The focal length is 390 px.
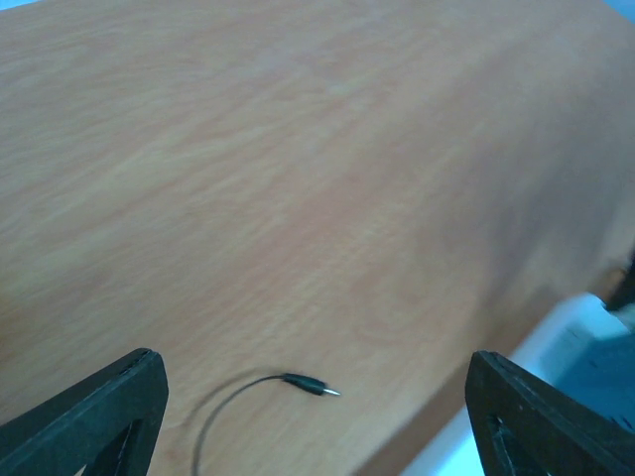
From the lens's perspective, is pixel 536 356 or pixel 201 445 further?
pixel 536 356

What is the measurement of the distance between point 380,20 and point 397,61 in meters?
0.063

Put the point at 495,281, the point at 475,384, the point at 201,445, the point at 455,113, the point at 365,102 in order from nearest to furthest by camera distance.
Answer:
the point at 475,384, the point at 201,445, the point at 495,281, the point at 365,102, the point at 455,113

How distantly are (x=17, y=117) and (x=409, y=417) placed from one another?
316 millimetres

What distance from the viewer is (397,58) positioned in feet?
1.274

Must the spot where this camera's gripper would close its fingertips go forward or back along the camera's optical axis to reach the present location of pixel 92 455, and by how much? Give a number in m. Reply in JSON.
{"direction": "back", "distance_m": 0.029}

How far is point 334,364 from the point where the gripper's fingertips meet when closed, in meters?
0.146

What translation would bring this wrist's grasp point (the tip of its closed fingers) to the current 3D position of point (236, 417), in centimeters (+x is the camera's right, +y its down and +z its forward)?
(-4.2, 6.5, 11.3)

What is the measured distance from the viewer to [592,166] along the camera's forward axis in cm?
38.9

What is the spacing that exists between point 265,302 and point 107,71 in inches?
8.41

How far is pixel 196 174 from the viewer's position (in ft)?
0.885

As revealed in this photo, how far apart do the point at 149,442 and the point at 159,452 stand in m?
0.130

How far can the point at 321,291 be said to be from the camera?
0.254 metres

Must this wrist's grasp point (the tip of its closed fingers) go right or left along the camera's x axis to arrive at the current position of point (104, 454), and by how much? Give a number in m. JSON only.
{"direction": "left", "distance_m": 0.043}

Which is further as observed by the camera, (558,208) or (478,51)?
(478,51)

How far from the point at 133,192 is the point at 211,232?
0.187ft

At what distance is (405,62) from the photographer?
387mm

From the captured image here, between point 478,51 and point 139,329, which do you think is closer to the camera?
point 139,329

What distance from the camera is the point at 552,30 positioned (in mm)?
499

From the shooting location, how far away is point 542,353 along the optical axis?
0.241 metres

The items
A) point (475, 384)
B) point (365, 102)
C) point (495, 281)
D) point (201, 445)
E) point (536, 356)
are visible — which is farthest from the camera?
point (365, 102)

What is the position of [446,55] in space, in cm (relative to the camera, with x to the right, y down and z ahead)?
(14.2, -19.3, 41.3)

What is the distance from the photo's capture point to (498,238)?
1.028 ft

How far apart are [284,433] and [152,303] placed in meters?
0.104

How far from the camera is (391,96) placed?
359 millimetres

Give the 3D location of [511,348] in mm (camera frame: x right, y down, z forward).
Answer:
(138, 79, 270)

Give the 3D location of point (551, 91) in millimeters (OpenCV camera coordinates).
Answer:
(266, -161, 432)
